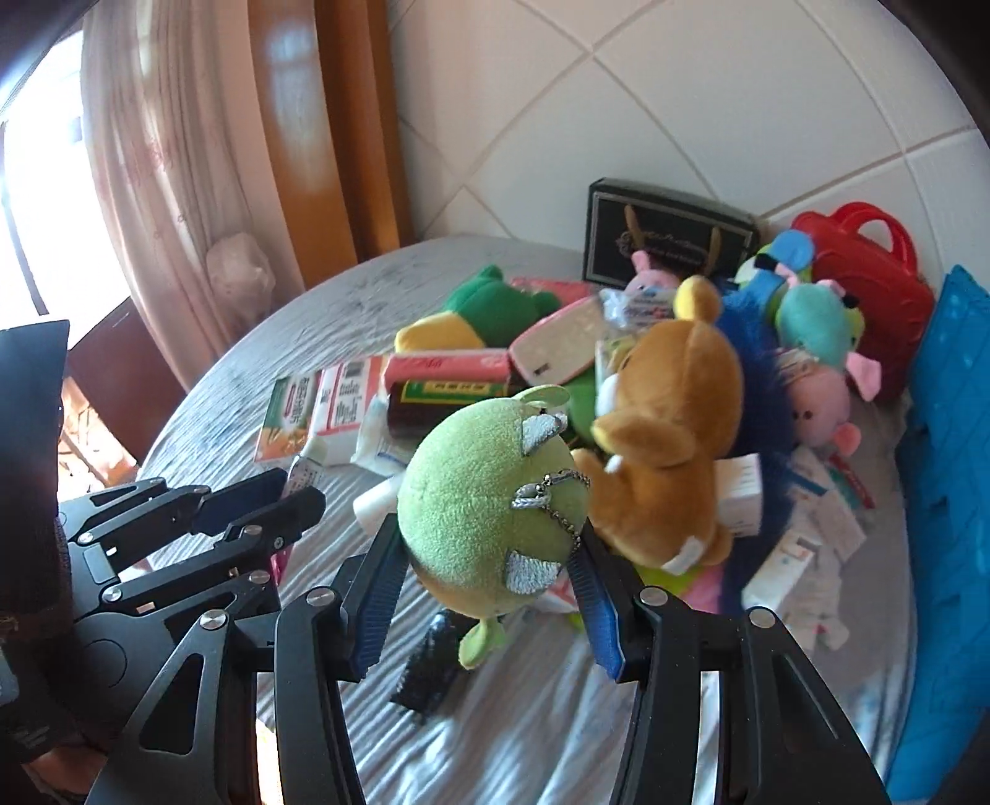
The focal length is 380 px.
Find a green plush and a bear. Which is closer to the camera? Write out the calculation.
Green plush: at (492, 502), depth: about 9.2 cm
Bear: at (672, 434), depth: about 19.2 cm
Depths: 9.2 < 19.2
Answer: green plush
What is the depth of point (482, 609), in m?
0.093
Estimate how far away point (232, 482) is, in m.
0.369
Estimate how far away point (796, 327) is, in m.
0.276
